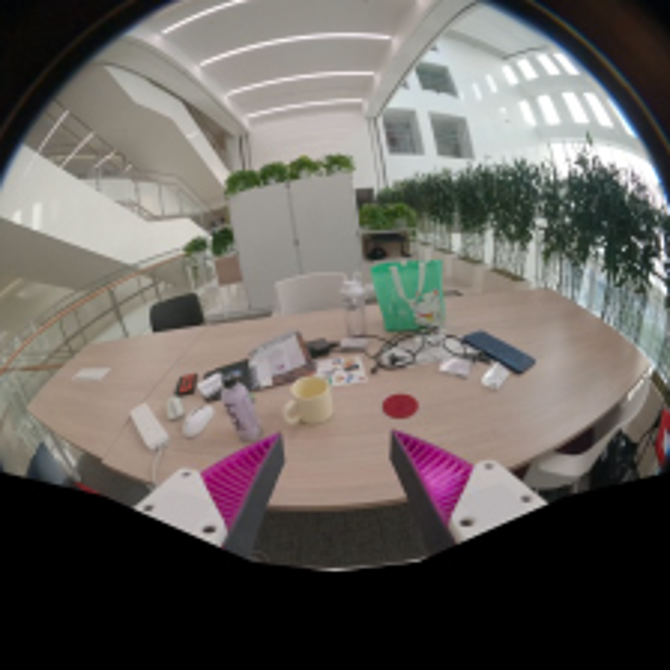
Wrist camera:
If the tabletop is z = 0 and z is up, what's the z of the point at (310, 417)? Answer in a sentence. Its height is 2.2 cm.
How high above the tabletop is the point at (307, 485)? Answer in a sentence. It's 0.0 cm up.
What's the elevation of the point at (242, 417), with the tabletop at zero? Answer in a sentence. Its height is 8.1 cm.
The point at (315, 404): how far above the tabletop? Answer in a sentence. Its height is 6.0 cm.
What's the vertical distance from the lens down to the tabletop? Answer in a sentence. It's 45.1 cm up.
